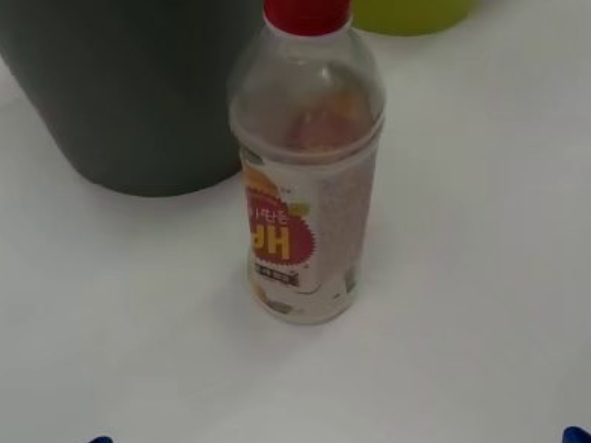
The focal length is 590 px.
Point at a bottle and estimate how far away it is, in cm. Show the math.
Position in the image: (305, 137)
Edge pixels: (230, 115), (377, 140)
Apparent size = √((377 - 230)² + (140 - 115)²) = 149 px
True size ≈ 6.2 cm
Distance from the camera = focal length · true size / apparent size = 590 · 6.2 / 149 = 24.6 cm
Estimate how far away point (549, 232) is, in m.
0.404
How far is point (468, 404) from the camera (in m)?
0.339
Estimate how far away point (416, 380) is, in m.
0.346
